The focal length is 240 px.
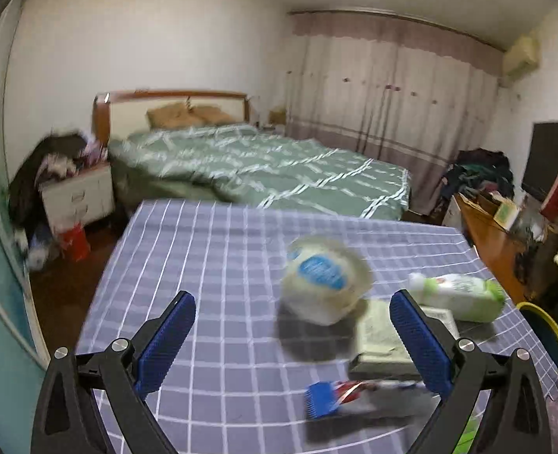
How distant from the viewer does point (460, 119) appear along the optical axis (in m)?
2.06

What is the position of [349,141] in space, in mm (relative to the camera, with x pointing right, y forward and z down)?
(919, 2935, -1130)

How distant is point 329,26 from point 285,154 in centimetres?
242.4

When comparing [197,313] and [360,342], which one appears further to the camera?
[197,313]

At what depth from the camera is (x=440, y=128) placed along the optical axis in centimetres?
225.3

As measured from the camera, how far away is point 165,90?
1.88 meters

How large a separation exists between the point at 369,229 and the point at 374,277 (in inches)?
4.44

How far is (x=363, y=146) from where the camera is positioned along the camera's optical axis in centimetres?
286.2

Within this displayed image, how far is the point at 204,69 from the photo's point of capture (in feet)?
6.98

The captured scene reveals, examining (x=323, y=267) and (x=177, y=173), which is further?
(x=177, y=173)

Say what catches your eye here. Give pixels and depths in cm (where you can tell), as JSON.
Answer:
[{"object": "purple checked tablecloth", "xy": [222, 268], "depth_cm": 29.6}, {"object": "white-green bottle", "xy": [458, 291], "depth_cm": 22.9}, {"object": "blue-capped tube", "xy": [343, 395], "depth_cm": 13.9}, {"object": "flat box", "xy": [382, 334], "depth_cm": 19.2}, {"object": "blue label", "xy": [325, 280], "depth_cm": 19.9}, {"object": "nightstand", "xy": [77, 198]}]

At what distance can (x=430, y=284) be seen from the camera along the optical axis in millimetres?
251

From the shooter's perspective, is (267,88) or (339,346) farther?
(267,88)

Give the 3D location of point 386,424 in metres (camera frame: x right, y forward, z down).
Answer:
(0.087, 0.135, 0.165)

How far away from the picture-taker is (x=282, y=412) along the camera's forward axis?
5.83 inches

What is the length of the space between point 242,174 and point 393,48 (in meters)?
2.75

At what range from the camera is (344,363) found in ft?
0.64

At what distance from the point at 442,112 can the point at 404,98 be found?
1.675ft
